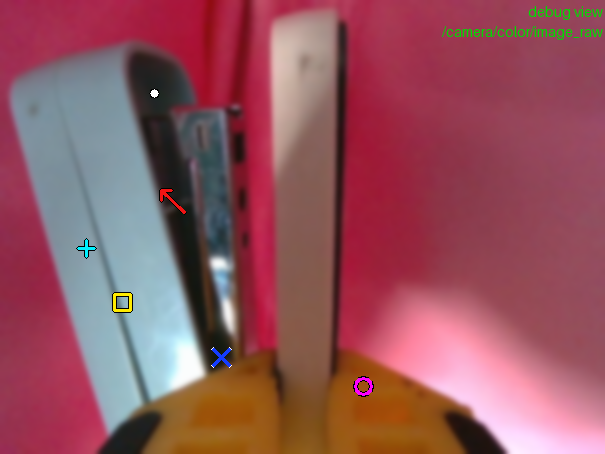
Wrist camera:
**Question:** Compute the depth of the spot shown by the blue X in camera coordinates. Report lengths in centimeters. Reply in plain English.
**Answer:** Looks like 9.7 cm.

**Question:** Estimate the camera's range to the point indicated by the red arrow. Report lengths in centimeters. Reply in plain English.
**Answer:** 8.8 cm.

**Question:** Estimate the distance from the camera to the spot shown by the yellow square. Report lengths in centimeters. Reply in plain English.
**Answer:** Depth: 8.8 cm.

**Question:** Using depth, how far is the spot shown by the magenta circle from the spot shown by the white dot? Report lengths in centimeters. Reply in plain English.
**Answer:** About 8.8 cm, straight-line.

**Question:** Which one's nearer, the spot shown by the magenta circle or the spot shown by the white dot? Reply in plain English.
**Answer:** I'd say the spot shown by the magenta circle.

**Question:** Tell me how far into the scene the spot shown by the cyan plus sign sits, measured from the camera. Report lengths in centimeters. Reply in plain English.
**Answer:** About 8.7 cm from the camera.

